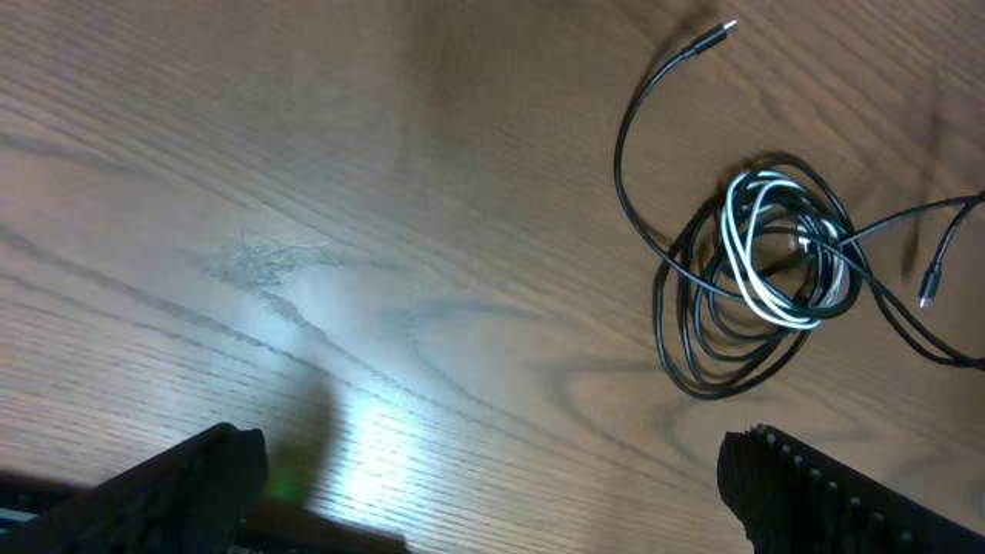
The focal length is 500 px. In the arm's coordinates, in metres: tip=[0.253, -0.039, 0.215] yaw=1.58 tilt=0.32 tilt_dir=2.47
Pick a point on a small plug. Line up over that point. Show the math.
Small plug: pixel (931, 277)
Spot straight below the gripper: (419, 257)
Error right in the picture ≈ 0.382 m
Error up in the picture ≈ -0.023 m
Picture right, in the arm's axes = (cos(yaw), sin(yaw)) = (cos(1.58), sin(1.58)) = (-0.009, 1.000)
Picture up, in the arm's axes = (-sin(yaw), cos(yaw)) = (-1.000, -0.009)
Move = error right × picture right + error up × picture up = 0.382 × (-0.009, 1.000) + (-0.023) × (-1.000, -0.009) = (0.020, 0.382) m
New position = tip + move = (0.253, -0.039) + (0.020, 0.382) = (0.273, 0.343) m
Length of the move = √(0.020² + 0.382²) = 0.383 m
Lined up before the move (within 0.02 m)? 0.383 ≥ 0.02, so no
